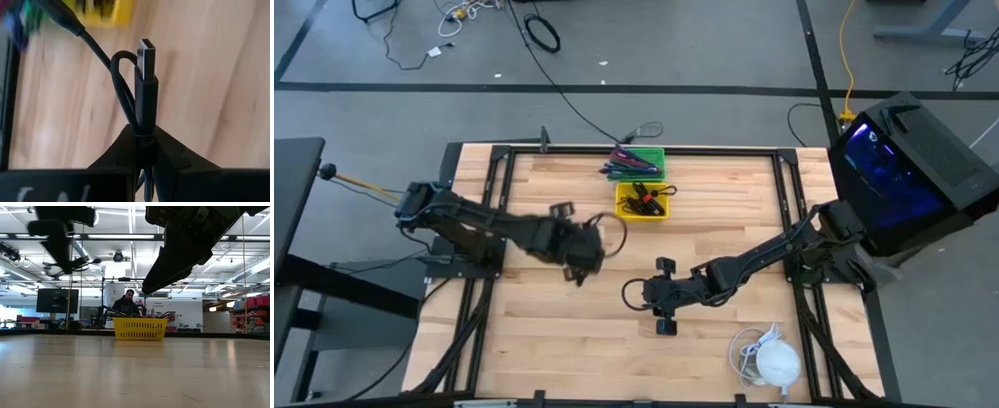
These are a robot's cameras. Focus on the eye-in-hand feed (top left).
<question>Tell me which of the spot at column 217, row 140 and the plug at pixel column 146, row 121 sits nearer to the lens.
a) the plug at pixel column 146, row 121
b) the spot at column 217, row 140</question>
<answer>a</answer>
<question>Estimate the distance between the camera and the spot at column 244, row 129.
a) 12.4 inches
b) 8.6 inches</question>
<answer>b</answer>
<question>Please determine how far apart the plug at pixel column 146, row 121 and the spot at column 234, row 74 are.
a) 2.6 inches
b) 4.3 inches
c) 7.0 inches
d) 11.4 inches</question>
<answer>c</answer>
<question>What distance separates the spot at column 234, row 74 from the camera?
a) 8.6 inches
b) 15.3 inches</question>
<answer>a</answer>
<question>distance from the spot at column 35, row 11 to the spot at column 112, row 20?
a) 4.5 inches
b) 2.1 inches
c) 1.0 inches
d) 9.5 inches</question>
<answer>a</answer>
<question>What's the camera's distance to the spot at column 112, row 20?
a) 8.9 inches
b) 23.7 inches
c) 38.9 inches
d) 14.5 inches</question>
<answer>a</answer>
